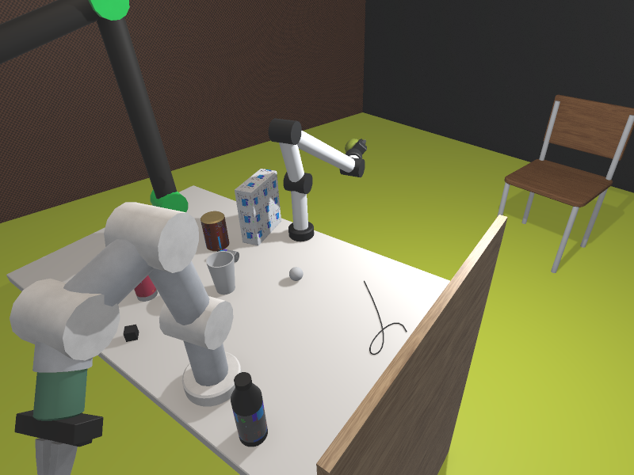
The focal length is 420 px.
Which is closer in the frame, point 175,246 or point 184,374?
point 175,246

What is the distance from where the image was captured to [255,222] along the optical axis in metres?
1.304

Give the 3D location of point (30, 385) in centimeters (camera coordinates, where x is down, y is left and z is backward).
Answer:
(66.1, 127.4, -187.0)

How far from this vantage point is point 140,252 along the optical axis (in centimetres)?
61.3

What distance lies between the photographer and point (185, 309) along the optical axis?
73.2cm

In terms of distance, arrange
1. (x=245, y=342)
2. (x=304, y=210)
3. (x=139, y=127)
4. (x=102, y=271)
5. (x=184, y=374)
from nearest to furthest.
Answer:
(x=102, y=271), (x=184, y=374), (x=245, y=342), (x=139, y=127), (x=304, y=210)

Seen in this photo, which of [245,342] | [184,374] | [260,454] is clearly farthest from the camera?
[245,342]

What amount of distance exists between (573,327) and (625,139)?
3.414 feet

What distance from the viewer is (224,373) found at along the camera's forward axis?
879 mm

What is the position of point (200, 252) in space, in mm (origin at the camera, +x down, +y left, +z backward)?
(49, 368, -1332)

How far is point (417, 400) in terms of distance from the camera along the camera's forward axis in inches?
31.81

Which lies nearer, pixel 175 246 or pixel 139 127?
pixel 175 246

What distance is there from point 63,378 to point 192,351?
0.870 ft

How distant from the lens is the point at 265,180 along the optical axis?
1314 mm

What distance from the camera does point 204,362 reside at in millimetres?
829

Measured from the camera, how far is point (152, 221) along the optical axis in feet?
2.005

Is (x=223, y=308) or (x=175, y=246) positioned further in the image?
(x=223, y=308)

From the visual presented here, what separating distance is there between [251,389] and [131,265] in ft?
0.979

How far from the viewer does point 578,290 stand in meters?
2.277

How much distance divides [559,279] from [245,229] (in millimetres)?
1901

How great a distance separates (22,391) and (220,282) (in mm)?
1378

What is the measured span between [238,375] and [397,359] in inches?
10.90

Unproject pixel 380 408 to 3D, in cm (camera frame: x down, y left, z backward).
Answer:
(25.0, -9.3, -61.4)
